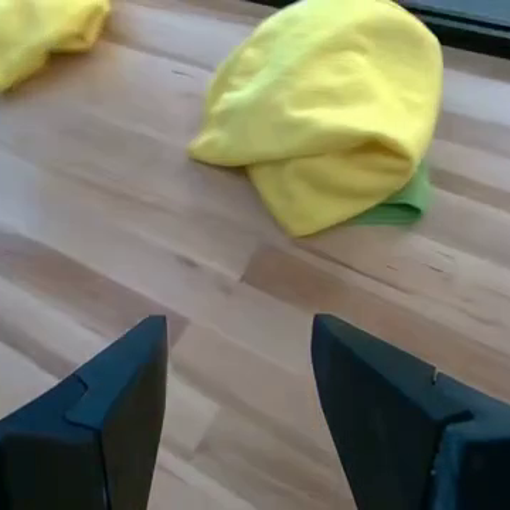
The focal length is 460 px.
> how far do the fingers have to go forward to get to the green towel seen at x=400, y=211
Round it.
0.24 metres
> my fingertips and the bright yellow microfiber towel seen at x=327, y=85, less than 0.1 metres apart? (yes/no)
no
> How far to the side of the end effector does the green towel seen at x=400, y=211 lie? Round it.
right 0.14 metres
